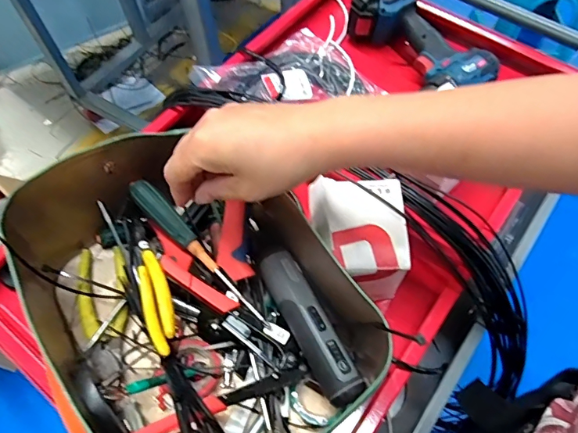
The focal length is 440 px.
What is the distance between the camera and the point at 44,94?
5.880 feet

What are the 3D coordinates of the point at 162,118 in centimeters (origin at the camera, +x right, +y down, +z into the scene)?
(-16.2, -12.6, 57.1)

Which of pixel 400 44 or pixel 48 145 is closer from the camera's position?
pixel 400 44

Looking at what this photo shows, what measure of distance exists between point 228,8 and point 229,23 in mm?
88

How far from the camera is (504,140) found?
0.274 meters

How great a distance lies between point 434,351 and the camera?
0.512m

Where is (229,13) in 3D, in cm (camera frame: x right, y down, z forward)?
(-26.6, -91.3, 198.4)

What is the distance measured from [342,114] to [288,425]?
27.6 centimetres

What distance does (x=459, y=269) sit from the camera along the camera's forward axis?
45.1 centimetres

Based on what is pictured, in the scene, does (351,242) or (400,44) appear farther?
(400,44)

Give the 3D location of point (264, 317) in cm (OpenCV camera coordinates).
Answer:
(-2.3, 9.8, 42.3)

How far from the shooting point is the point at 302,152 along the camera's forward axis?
11.68 inches

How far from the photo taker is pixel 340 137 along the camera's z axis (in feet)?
0.960

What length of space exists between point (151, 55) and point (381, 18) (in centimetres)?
146.0

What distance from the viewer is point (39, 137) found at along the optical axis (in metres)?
1.728

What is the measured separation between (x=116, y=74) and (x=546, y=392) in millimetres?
1853

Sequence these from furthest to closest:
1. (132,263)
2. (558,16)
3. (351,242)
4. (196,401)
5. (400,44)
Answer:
(558,16) > (400,44) > (132,263) > (351,242) > (196,401)

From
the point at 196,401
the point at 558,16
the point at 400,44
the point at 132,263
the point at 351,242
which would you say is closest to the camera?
the point at 196,401

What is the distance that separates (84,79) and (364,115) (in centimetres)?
176.9

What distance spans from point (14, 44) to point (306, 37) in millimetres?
1526

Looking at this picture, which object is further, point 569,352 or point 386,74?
point 386,74

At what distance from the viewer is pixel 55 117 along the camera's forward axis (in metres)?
1.751

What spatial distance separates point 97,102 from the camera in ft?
5.137
